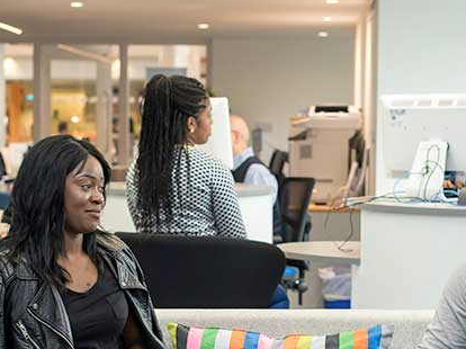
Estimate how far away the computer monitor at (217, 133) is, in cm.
660.5
